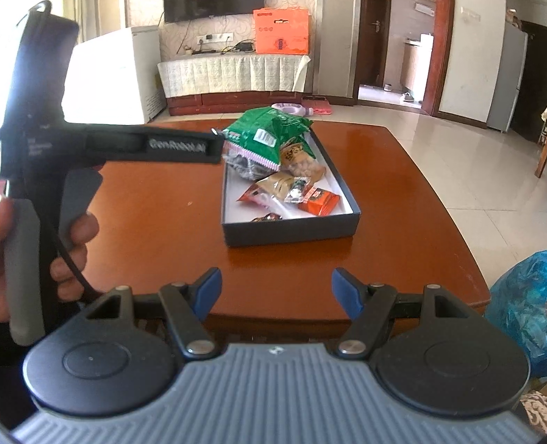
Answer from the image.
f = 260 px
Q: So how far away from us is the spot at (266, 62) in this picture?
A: Roughly 1.67 metres
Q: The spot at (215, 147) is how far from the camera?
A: Roughly 0.15 metres
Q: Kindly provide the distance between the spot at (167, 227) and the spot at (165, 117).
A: Roughly 2.05 metres
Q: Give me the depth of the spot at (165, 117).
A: Roughly 2.00 metres
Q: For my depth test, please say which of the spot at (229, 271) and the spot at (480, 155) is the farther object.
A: The spot at (480, 155)
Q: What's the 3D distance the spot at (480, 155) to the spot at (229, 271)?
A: Roughly 2.27 metres
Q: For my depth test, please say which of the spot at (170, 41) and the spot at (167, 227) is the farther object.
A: The spot at (170, 41)
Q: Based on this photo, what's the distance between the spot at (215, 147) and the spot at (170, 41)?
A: Roughly 2.57 metres
